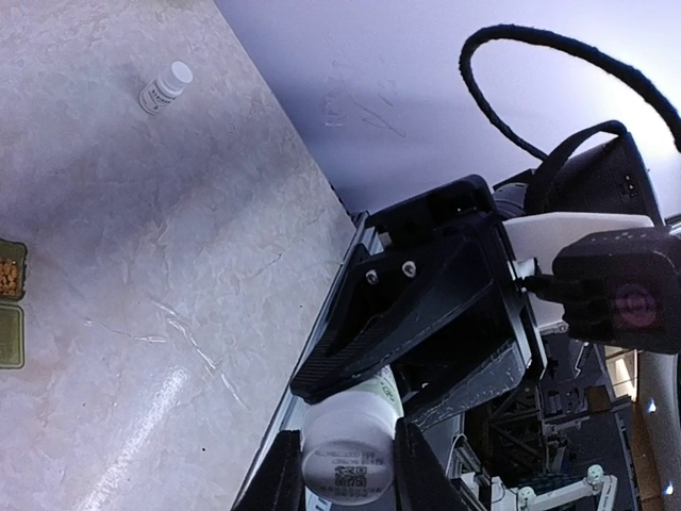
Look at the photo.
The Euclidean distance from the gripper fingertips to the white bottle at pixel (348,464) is 0.02 m.
